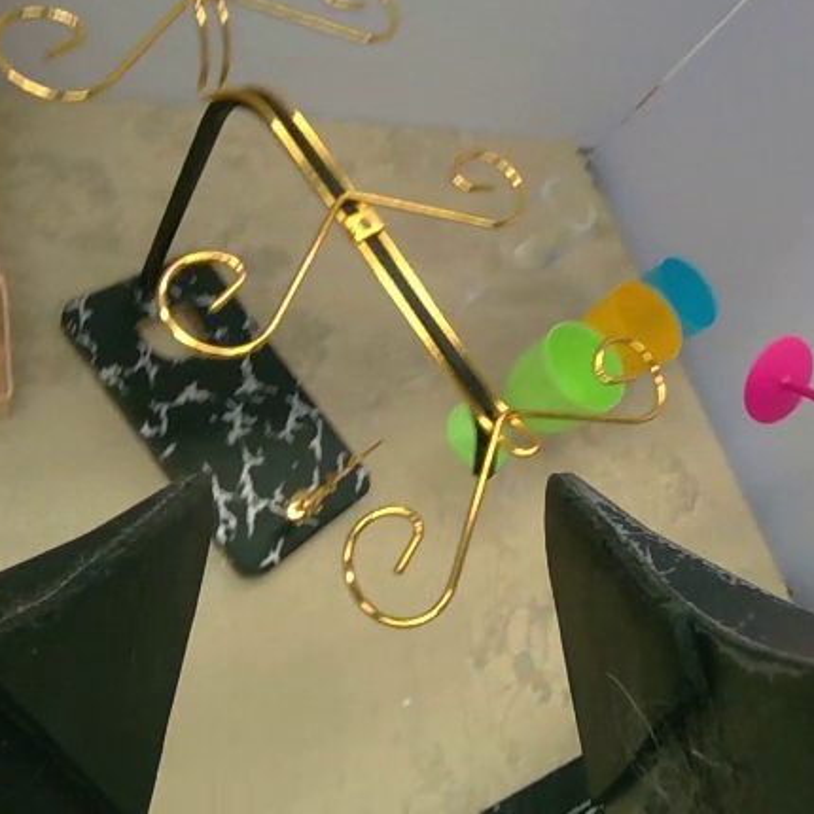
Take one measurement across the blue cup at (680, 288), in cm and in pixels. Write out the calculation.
Actual size ~ 8.1 cm
Endpoints: (661, 262), (707, 326)
Size in the image = sqrt((707 - 661)**2 + (326 - 262)**2) = 79 px
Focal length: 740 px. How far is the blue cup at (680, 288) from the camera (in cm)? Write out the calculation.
Distance = focal length * actual size / size in the image = 740 * 8.1 / 79 = 75.9 cm
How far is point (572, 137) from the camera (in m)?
1.057
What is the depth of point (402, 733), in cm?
57.6
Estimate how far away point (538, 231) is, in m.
0.933
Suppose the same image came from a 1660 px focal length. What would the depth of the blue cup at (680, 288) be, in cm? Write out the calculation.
Distance = focal length * actual size / size in the image = 1660 * 8.1 / 79 = 170.2 cm
